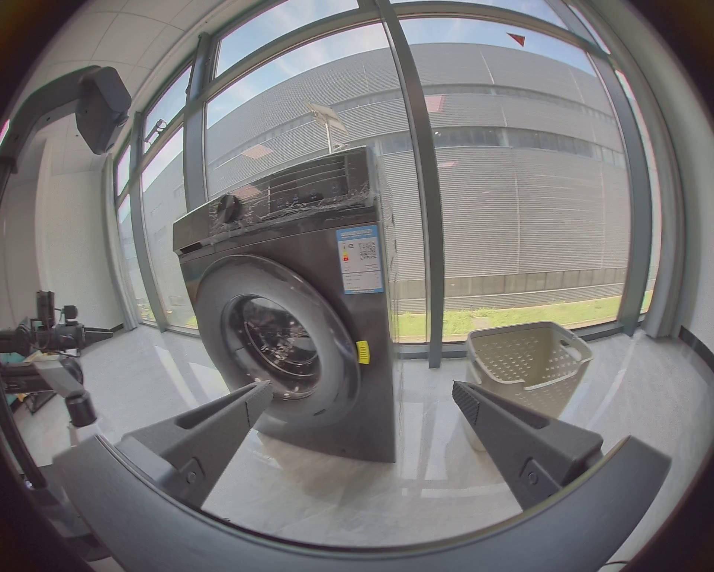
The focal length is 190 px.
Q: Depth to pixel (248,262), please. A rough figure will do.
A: 0.36 metres
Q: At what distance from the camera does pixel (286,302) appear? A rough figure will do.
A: 0.37 metres
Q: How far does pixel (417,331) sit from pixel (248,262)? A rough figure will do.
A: 0.88 metres
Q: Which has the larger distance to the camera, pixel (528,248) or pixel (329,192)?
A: Pixel (528,248)
